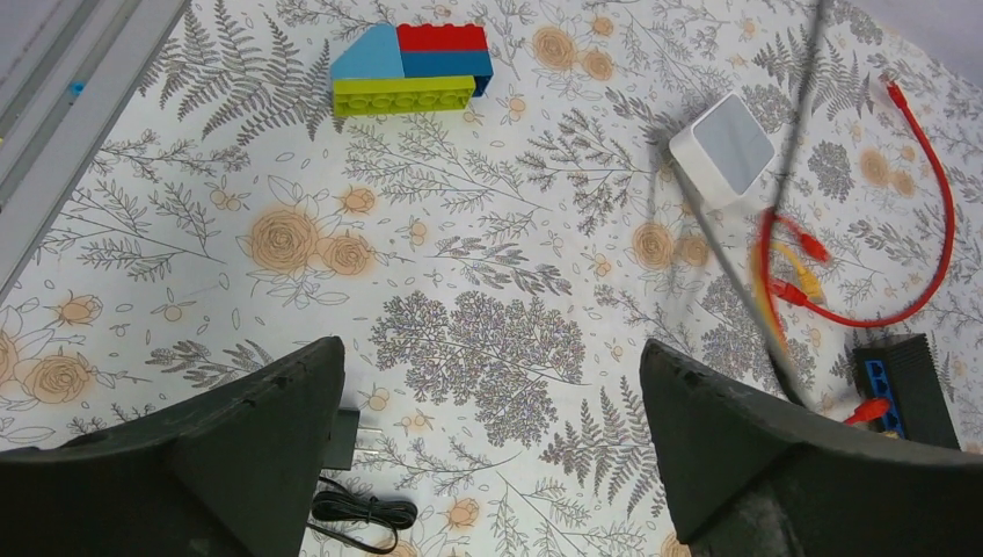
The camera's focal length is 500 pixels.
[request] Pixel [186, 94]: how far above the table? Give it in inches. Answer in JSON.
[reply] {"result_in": 0.0}
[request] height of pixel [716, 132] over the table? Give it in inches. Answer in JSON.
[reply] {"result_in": 1.4}
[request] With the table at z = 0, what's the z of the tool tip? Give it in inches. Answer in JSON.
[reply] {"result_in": 7.7}
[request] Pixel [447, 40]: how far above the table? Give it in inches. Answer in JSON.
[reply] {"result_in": 1.2}
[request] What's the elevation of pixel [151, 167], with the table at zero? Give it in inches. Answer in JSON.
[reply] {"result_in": 0.0}
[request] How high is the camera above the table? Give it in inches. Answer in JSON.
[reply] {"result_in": 13.4}
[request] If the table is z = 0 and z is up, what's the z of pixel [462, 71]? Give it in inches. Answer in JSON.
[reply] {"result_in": 1.3}
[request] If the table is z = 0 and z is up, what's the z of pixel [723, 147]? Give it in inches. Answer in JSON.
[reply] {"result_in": 1.4}
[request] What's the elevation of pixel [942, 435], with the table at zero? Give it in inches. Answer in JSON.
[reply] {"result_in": 1.1}
